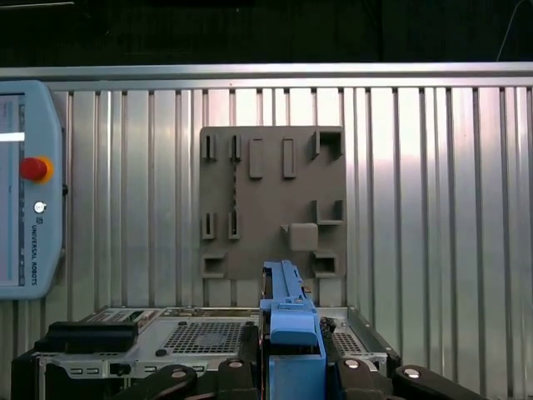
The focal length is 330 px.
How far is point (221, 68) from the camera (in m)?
0.479
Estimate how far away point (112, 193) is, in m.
0.474
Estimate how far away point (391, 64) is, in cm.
48.1
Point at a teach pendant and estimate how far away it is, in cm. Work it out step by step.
Pixel: (26, 182)
Endpoints: (31, 81), (31, 299)
Span in pixels = 299 - 81 = 218 px
True span ≈ 29.1 cm
Depth = focal length · true span / span in pixels = 330 · 29.1 / 218 = 44.1 cm
